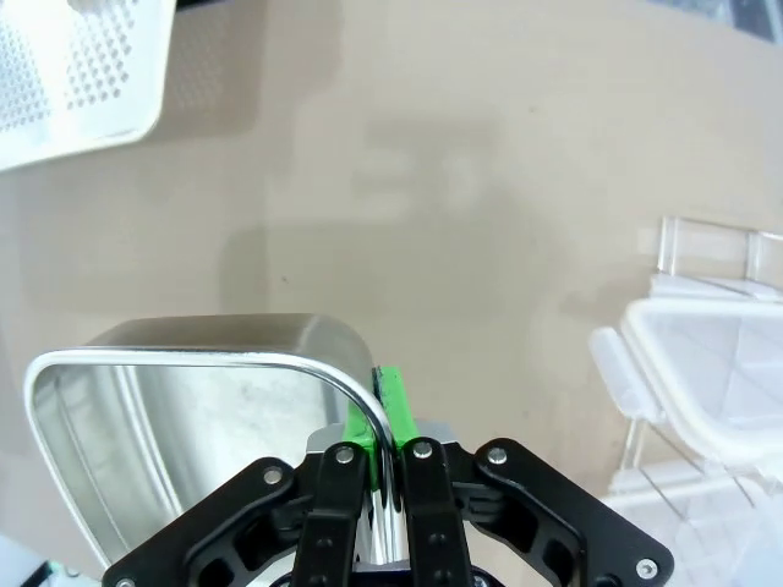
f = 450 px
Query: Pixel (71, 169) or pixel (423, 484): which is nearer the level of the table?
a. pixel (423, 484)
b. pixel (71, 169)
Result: b
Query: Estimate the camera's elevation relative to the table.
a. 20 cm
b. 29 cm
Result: b
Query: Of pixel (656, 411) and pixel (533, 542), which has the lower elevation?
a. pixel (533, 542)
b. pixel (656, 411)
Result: b
